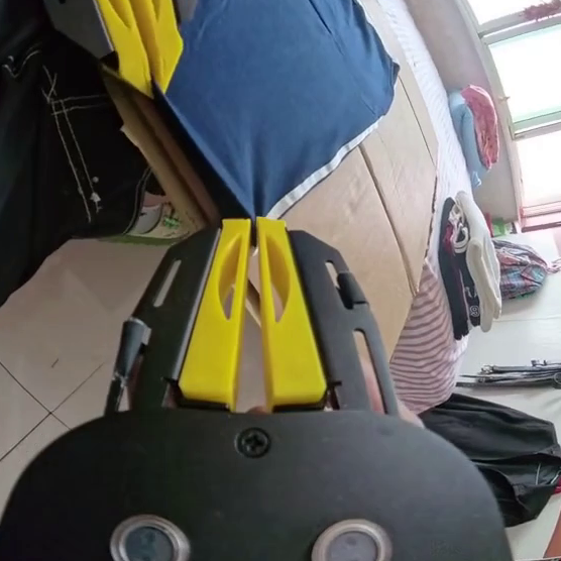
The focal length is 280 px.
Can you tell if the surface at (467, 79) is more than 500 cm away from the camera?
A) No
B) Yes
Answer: A
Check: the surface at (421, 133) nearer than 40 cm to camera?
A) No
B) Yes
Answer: A
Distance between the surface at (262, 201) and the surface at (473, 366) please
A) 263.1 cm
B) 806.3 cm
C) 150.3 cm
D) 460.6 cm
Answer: A
